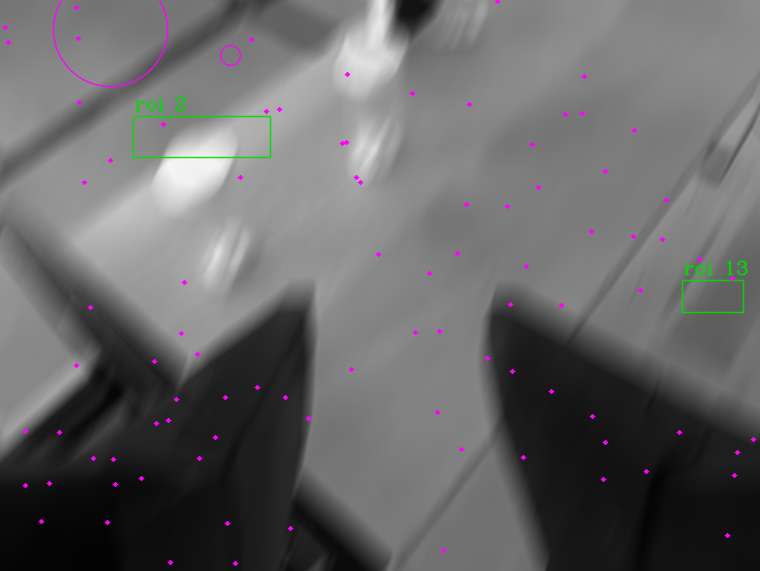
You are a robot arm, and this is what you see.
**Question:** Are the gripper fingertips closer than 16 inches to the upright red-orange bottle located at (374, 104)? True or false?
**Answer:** True

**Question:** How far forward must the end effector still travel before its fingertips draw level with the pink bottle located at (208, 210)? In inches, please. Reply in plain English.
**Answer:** About 4.7 inches.

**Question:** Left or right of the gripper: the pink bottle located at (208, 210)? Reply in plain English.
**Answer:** Should be left.

